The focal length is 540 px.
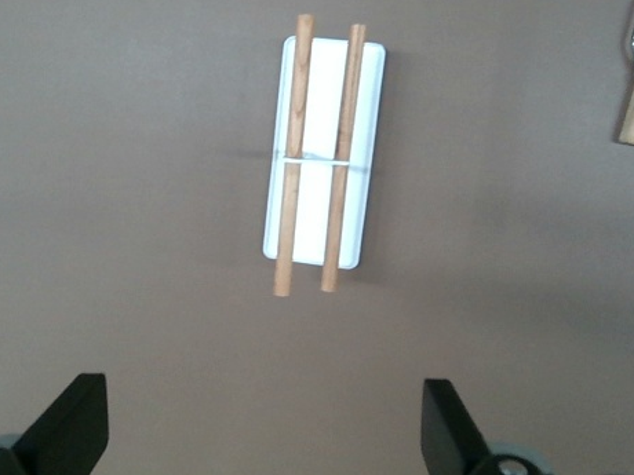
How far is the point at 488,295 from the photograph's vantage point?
1.940 feet

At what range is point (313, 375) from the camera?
627mm

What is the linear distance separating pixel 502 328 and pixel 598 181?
0.19 meters

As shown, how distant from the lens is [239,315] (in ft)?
2.04

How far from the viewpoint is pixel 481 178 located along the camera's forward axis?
0.57 meters

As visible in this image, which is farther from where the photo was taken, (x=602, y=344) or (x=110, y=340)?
(x=110, y=340)

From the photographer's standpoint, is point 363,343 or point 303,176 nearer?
point 303,176

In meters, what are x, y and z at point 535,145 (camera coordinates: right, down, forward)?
(0.227, -0.096, 0.556)

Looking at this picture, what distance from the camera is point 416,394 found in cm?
62.0

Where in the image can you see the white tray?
(324,153)

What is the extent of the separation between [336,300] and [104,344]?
287 mm

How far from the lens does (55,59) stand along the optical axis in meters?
0.58

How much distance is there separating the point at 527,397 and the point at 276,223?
33.9 cm

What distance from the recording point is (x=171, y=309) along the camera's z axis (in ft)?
2.05

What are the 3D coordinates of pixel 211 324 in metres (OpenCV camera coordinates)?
(-0.123, 0.101, 0.625)

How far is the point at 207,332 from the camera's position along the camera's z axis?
0.63m

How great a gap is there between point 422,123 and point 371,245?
5.61 inches
